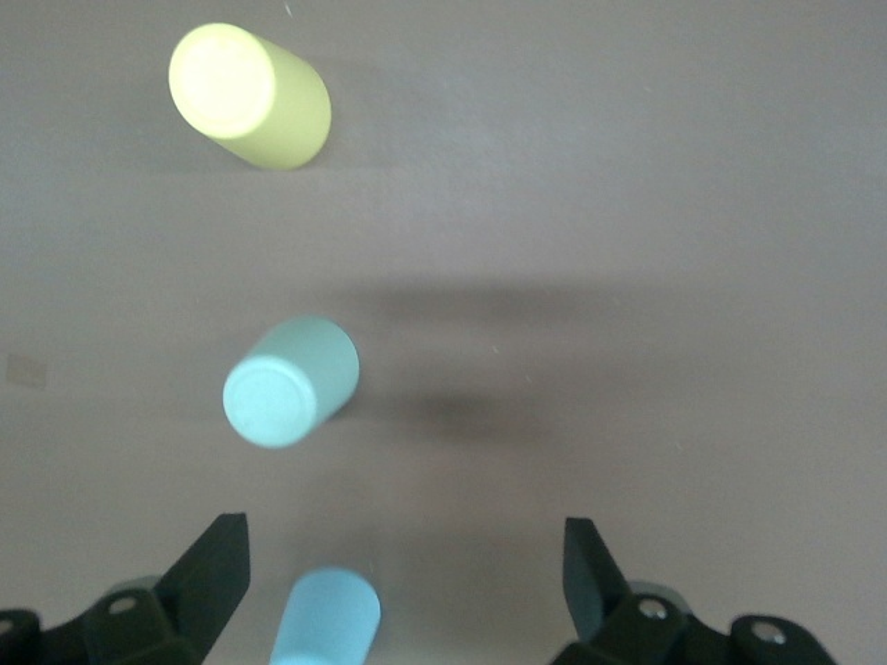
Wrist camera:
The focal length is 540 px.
Question: If an object at the centre and the grey-green cup seen at (288, 381) were listed from left to right, would the grey-green cup seen at (288, 381) be listed before or after the centre object?
(A) before (B) after
Answer: (A) before

Question: Is the yellow cup seen at (250, 97) lost if only the left half of the frame is kept?
(A) yes (B) no
Answer: (B) no

